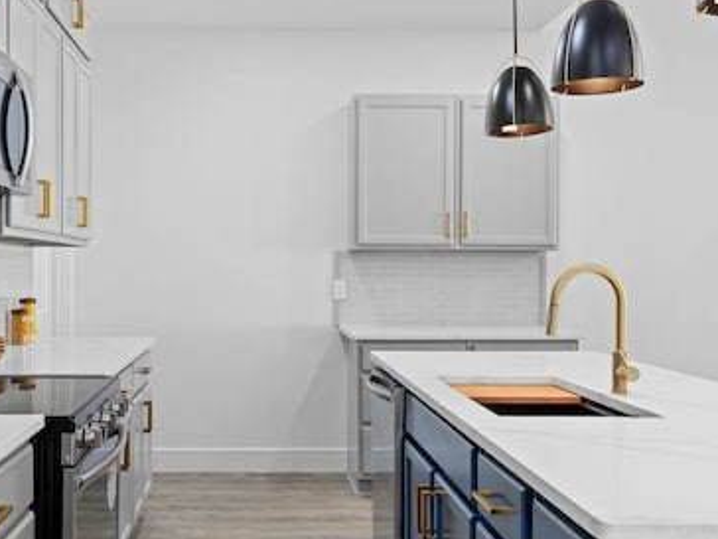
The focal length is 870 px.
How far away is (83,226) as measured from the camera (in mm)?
3877

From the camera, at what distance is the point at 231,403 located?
16.7ft

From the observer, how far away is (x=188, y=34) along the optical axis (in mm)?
5047

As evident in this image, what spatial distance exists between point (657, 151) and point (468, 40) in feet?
4.26

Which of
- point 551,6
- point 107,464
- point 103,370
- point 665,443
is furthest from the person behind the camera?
point 551,6

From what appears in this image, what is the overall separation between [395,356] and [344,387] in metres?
1.89

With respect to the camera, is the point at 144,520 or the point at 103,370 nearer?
the point at 103,370

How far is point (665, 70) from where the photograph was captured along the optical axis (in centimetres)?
540

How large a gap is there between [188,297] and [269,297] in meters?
0.48

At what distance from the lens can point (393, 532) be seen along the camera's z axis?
120 inches

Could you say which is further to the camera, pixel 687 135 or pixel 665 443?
pixel 687 135

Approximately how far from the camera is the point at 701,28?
5369mm

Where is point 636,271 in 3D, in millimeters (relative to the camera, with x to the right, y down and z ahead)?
(1628, 12, 5366)

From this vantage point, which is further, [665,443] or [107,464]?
[107,464]

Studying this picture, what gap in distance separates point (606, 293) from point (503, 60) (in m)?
1.51

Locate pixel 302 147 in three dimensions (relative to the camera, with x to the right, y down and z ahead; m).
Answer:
(-0.34, -0.72, 5.13)

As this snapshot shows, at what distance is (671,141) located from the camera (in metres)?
5.38

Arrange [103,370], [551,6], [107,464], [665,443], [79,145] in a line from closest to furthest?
[665,443] < [107,464] < [103,370] < [79,145] < [551,6]

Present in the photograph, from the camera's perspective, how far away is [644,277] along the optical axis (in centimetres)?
538

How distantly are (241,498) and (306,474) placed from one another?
647 mm

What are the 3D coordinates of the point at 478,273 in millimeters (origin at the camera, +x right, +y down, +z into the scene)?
(694, 23, 5231)

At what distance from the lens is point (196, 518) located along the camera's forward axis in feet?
13.5

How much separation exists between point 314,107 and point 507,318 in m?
1.69
